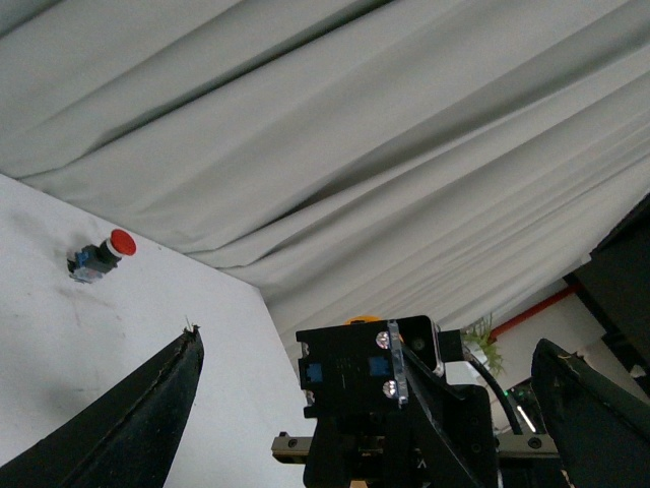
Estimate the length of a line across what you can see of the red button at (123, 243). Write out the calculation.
Physical span ≈ 3.6 cm
Endpoints: (112, 232), (133, 253)
Apparent span = √((133 − 112)² + (253 − 232)²) = 30 px
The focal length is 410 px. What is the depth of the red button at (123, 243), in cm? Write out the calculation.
Depth = focal length × physical span ÷ apparent span = 410 × 3.6 ÷ 30 = 49.2 cm
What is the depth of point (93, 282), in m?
0.520
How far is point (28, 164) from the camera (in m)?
0.474
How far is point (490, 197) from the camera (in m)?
0.999
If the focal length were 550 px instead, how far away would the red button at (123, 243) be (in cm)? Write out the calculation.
Depth = focal length × physical span ÷ apparent span = 550 × 3.6 ÷ 30 = 66.0 cm
